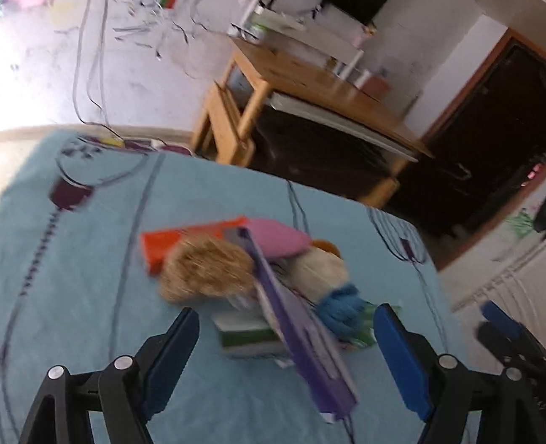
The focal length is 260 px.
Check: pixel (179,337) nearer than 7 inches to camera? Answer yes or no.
yes
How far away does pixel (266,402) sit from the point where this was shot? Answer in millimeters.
about 144 millimeters
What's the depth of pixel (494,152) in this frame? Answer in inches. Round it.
about 60 inches
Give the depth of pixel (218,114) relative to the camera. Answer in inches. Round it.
about 43 inches
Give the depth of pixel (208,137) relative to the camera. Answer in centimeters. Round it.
about 140 centimeters
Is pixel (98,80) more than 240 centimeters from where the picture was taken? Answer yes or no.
no
